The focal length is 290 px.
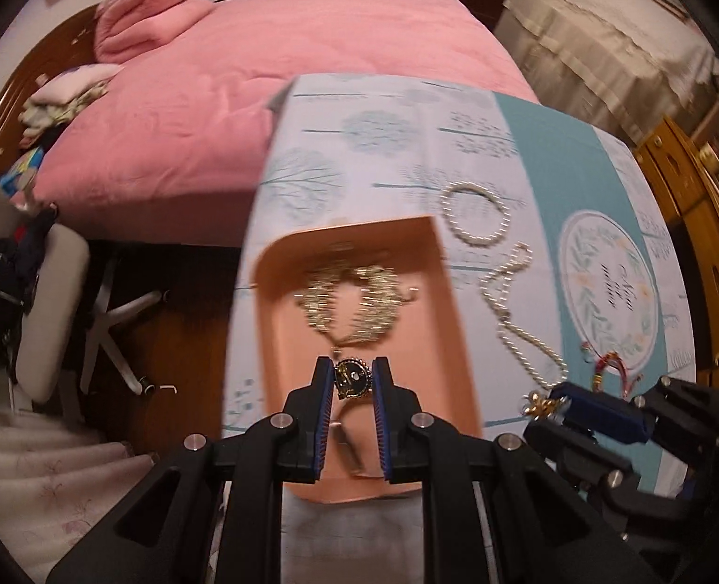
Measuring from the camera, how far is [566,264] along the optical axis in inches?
9.52

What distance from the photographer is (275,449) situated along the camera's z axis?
6.8 centimetres

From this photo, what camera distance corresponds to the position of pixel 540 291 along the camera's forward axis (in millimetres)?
231

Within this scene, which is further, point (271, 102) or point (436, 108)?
point (271, 102)

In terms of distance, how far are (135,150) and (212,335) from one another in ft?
2.039

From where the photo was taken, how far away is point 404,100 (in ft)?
1.032

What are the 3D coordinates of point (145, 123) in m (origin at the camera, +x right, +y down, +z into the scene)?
(-0.557, -0.437, 0.495)

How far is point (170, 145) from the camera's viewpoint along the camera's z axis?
46.8cm

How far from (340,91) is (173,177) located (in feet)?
1.285

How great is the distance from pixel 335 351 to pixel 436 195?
6.82 inches

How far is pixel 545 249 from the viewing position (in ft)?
0.807

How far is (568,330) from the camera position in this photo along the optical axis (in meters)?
0.219

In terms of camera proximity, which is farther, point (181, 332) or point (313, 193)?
point (181, 332)

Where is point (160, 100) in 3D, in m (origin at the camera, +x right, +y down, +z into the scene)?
(-0.560, -0.541, 0.529)

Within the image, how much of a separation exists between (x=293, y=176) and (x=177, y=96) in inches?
25.90

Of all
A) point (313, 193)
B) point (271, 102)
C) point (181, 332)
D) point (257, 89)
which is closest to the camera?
point (313, 193)

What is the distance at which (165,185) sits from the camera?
0.474 m

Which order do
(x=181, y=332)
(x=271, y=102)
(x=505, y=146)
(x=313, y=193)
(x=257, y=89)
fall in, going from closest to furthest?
(x=313, y=193)
(x=505, y=146)
(x=271, y=102)
(x=257, y=89)
(x=181, y=332)

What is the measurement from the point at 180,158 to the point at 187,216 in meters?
0.139

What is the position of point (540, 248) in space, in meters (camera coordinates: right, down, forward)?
(0.182, -0.043, 0.246)

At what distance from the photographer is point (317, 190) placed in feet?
0.852

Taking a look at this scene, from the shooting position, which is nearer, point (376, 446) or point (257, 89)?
point (376, 446)

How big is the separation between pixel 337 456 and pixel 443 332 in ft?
0.392
